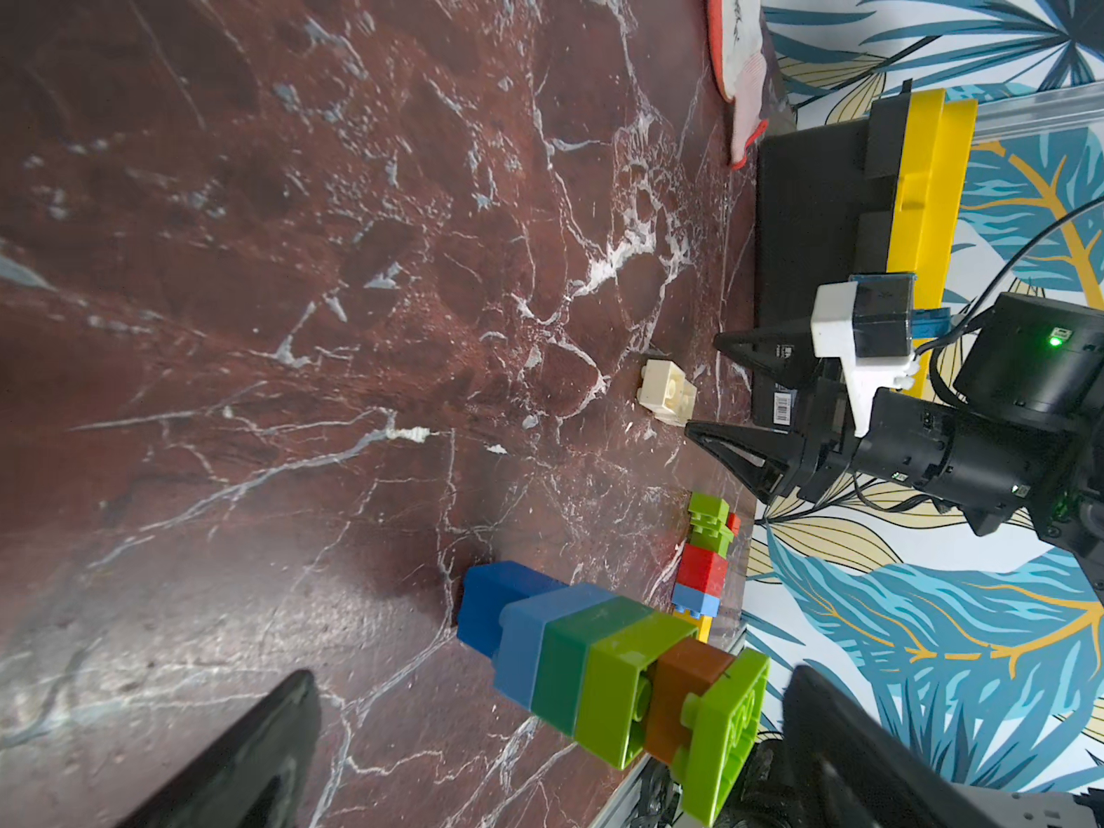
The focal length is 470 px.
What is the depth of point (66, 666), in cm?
11.6
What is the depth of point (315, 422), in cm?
15.9
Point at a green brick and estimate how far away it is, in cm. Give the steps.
Position in the image: (574, 633)
Opposite edges: (537, 715), (613, 598)
Apparent size = sqrt((613 - 537)**2 + (715 - 598)**2) = 140 px
Actual size ~ 5.2 cm
Distance = focal length * actual size / apparent size = 470 * 5.2 / 140 = 17.5 cm
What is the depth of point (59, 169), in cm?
10.5
